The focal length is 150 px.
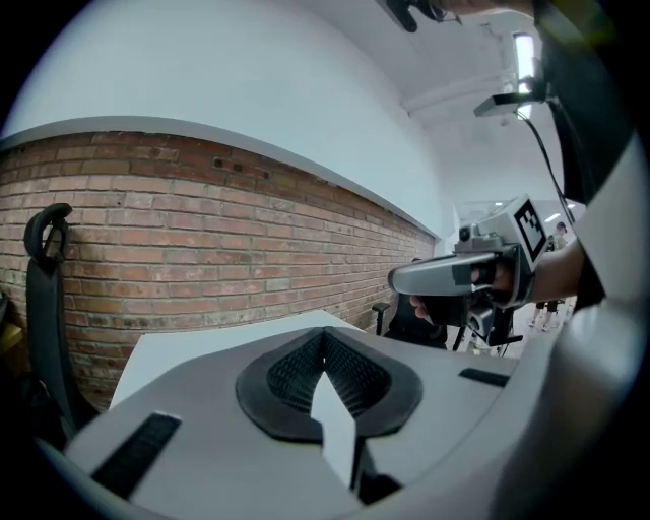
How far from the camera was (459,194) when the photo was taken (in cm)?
227.5

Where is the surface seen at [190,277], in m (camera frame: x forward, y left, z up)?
(0.414, 0.451, -0.067)

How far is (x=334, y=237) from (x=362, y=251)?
268 mm

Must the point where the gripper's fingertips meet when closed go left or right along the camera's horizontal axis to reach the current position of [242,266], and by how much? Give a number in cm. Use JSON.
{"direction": "left", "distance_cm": 31.9}

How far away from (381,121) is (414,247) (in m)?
1.400

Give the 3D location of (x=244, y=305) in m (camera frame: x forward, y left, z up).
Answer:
(0.543, 0.316, -0.185)

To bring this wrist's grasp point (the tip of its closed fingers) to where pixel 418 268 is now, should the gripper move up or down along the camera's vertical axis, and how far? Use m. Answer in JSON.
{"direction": "up", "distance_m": 0.044}

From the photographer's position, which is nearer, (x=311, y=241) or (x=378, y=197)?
(x=311, y=241)

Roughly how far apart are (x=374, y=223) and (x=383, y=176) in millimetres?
337

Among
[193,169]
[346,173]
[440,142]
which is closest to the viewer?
[193,169]

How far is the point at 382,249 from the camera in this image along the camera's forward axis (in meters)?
1.176

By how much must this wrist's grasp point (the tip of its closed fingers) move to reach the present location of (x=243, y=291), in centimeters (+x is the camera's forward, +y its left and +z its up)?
(42.8, 32.2, -7.7)

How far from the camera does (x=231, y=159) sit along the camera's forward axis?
45.7cm

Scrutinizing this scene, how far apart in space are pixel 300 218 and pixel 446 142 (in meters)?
3.299

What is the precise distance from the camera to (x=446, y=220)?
2.427 m

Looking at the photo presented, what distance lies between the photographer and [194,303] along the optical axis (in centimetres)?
42.3

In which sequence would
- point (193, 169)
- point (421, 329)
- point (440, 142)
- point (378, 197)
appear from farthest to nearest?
point (440, 142) > point (421, 329) > point (378, 197) > point (193, 169)

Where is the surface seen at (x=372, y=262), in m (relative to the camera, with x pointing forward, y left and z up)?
(1.090, -0.341, -0.034)

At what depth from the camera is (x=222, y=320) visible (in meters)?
0.489

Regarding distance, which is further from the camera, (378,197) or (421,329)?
(421,329)

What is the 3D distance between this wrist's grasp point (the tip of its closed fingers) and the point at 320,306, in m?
0.719

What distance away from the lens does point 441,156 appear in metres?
2.342

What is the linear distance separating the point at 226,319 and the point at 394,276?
0.607 meters

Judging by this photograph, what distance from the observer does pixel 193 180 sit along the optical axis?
1.273 ft

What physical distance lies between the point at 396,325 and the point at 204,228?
143.7 centimetres

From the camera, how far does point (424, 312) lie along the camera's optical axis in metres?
0.165

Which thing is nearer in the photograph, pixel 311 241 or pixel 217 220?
pixel 217 220
